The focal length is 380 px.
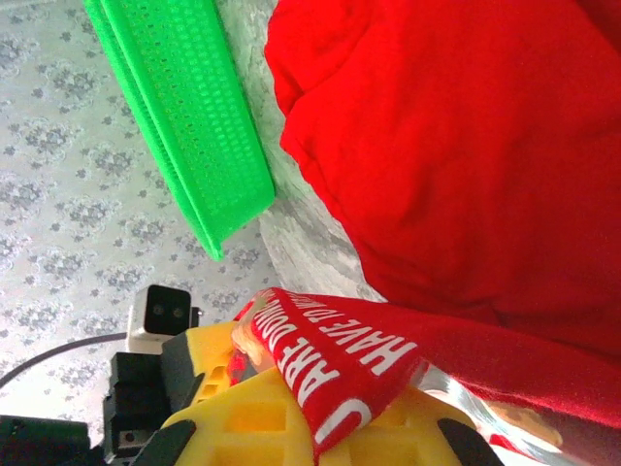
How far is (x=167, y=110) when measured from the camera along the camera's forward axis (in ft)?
1.11

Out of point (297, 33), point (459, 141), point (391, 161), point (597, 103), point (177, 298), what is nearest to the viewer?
point (597, 103)

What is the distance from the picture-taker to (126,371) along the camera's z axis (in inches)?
10.32

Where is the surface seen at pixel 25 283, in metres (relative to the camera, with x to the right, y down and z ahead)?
(-0.417, 0.074, 0.547)

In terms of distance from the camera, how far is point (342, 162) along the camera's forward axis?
25.1cm

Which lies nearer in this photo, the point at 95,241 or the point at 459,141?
the point at 459,141

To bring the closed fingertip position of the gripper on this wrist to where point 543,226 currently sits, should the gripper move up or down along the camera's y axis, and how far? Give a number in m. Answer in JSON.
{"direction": "up", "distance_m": 0.038}

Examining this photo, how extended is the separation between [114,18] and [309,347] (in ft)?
1.10

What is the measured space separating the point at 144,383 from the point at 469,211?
0.789 ft

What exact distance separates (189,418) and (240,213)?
0.36m

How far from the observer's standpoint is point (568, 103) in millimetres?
125

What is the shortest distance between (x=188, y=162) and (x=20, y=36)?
34.6cm

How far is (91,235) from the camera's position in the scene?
0.57 meters

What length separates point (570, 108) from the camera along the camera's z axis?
125mm

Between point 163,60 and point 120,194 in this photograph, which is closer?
point 163,60

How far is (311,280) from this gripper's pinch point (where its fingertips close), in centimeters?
39.1

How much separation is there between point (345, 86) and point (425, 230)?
96mm

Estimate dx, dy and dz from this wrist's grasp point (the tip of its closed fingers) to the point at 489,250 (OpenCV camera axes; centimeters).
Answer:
(8.2, -2.7, 8.3)

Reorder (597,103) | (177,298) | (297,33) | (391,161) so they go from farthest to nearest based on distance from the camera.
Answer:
1. (177,298)
2. (297,33)
3. (391,161)
4. (597,103)

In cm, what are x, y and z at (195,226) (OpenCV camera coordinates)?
(-16.5, -1.0, 53.8)

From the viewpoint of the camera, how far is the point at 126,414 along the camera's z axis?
0.25m

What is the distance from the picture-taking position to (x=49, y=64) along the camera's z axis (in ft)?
1.67

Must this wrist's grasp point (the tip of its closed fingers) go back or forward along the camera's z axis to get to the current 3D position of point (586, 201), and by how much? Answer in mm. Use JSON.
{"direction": "forward", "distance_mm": 39}

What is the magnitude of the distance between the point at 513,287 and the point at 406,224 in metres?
0.07

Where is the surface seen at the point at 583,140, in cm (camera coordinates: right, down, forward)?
(9.1, -3.1, 12.6)

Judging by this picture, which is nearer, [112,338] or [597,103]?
[597,103]

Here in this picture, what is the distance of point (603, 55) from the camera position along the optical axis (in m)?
0.11
